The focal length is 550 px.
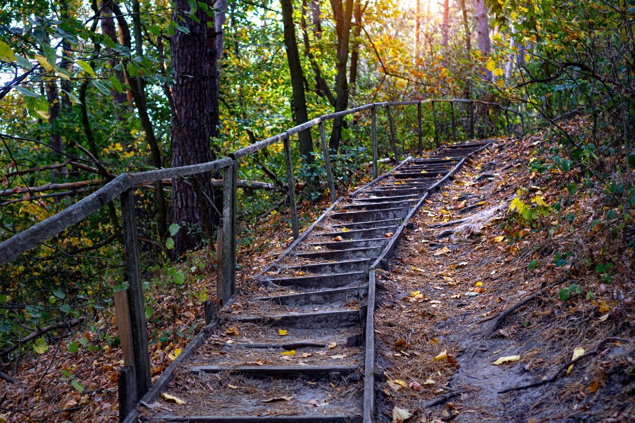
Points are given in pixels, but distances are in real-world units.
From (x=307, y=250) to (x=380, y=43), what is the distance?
9606mm

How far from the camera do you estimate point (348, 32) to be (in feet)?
40.0

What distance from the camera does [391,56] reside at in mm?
15954

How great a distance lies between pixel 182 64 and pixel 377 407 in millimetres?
7648

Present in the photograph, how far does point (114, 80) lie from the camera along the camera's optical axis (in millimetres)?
3628

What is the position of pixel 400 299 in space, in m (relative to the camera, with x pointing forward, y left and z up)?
(5.11, -0.77, -0.82)

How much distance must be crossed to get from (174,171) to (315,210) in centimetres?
533

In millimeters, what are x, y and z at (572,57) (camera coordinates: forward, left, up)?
(7391, -3429, 2075)

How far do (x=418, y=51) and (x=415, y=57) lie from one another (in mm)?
6141

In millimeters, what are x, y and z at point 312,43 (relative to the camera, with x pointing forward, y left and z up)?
(15123, 148, 4646)

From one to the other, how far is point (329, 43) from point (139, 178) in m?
12.3

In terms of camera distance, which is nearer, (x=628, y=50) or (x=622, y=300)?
(x=622, y=300)

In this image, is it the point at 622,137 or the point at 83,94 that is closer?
the point at 622,137

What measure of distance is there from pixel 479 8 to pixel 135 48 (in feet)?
53.1

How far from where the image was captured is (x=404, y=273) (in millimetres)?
5861

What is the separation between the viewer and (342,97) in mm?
12164

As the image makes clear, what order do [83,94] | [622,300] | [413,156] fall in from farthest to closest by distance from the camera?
[413,156] > [83,94] > [622,300]

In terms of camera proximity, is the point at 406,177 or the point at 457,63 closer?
the point at 406,177

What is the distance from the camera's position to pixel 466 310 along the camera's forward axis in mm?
4733

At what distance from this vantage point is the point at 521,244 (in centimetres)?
548

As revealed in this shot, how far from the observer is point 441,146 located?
49.1 ft

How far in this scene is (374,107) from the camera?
10626 millimetres

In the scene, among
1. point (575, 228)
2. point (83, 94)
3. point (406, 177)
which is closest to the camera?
point (575, 228)
